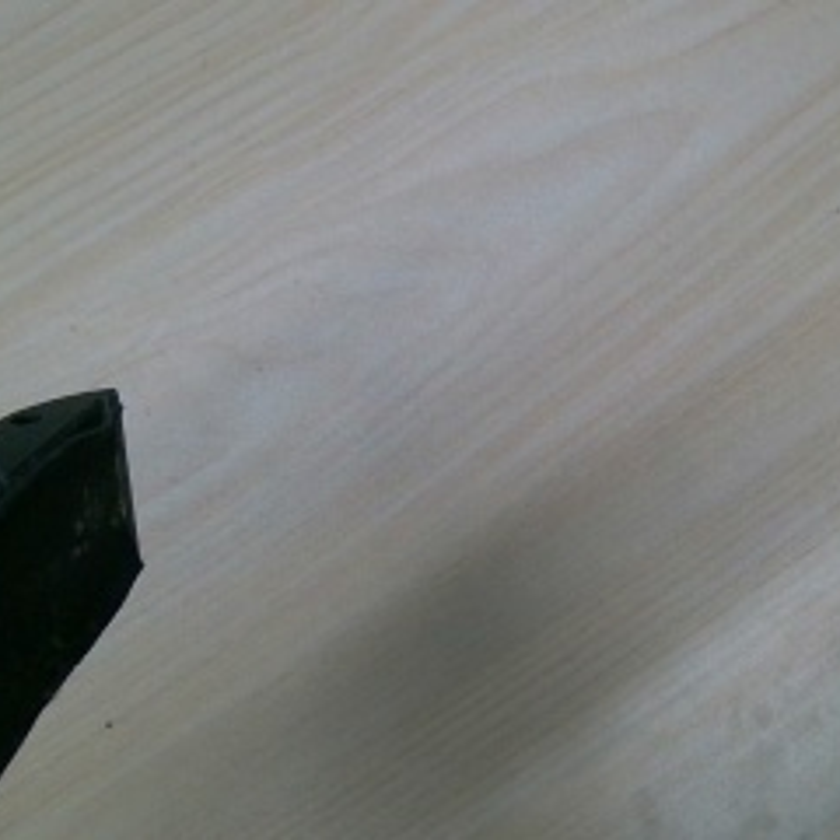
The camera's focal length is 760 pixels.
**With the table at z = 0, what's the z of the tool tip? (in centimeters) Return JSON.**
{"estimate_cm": 4.6}

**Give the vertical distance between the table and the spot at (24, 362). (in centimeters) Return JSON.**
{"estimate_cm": 0.0}

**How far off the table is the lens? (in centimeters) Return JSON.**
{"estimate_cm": 15.7}

